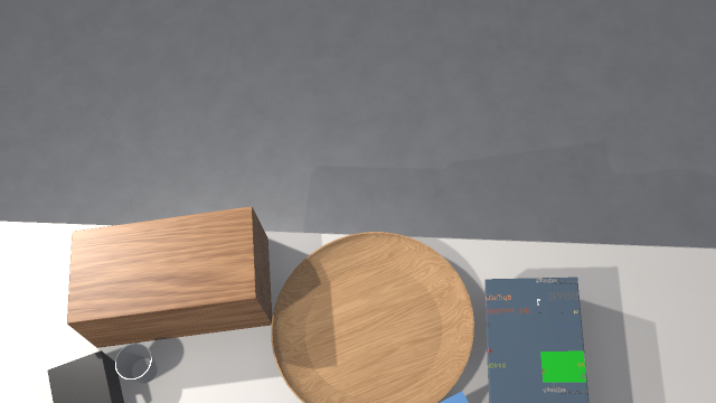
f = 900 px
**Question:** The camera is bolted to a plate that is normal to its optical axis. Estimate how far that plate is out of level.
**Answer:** 27°

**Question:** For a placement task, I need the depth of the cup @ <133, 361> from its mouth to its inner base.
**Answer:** 3.9 centimeters

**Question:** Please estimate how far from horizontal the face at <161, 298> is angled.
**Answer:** 0°

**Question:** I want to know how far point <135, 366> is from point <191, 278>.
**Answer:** 15.1 centimeters

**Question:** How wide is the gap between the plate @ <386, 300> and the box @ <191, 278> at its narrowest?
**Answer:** 0.4 centimeters

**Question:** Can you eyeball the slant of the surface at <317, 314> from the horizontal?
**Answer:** 0°

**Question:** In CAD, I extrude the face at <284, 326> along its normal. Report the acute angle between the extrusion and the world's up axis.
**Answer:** 29°

